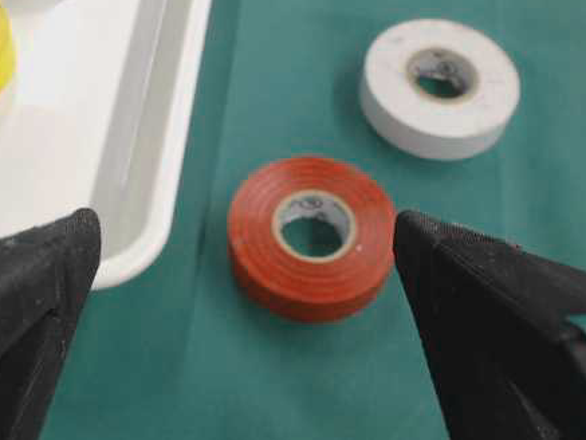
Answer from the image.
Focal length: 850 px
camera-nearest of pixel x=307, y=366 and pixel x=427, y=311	pixel x=427, y=311
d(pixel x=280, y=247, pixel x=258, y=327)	4 centimetres
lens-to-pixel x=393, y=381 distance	35 centimetres
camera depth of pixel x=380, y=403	35 centimetres
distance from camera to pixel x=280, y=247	36 centimetres
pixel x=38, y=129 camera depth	39 centimetres
